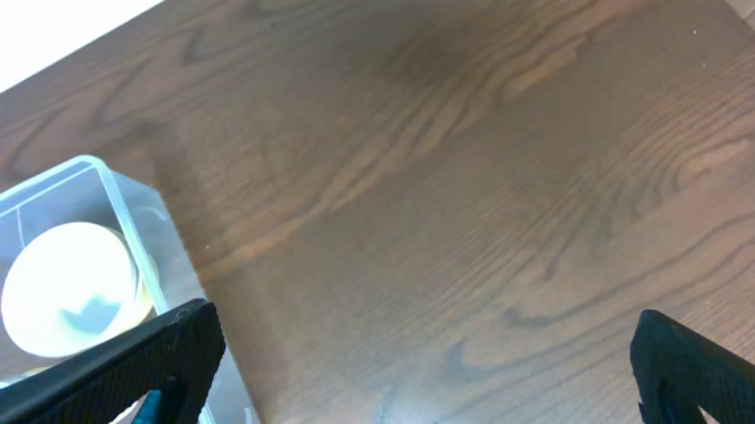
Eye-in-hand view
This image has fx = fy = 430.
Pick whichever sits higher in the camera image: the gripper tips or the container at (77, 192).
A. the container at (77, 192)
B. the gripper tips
A

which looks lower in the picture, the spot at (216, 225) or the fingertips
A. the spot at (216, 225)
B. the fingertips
B

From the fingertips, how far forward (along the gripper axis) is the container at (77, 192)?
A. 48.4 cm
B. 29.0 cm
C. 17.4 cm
B

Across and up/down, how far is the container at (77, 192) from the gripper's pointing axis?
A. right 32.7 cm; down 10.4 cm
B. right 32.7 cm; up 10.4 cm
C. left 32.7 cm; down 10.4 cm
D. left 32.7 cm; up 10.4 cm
C

